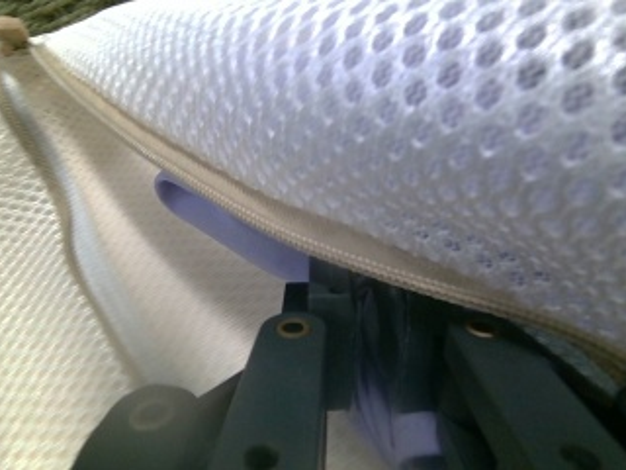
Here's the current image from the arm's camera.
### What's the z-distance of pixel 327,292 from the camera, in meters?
0.081 meters

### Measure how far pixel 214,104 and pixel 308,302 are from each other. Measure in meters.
0.040 meters

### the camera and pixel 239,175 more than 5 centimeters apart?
yes

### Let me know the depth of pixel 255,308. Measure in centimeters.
9.9 centimeters

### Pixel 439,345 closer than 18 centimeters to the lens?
yes

